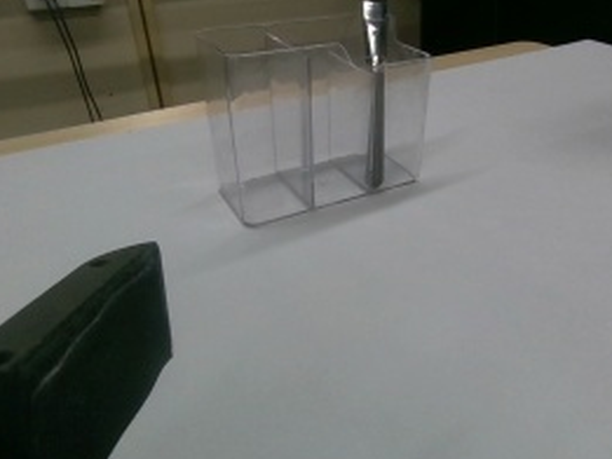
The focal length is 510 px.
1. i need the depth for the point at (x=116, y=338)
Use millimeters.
Around 77 millimeters
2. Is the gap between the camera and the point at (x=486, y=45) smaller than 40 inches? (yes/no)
No
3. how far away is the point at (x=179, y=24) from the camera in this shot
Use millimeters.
Around 1463 millimeters
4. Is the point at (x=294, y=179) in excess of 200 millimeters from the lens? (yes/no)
Yes
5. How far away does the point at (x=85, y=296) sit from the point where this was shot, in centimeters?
Around 7.5 centimeters
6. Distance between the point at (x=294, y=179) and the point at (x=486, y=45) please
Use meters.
Around 1.434 meters
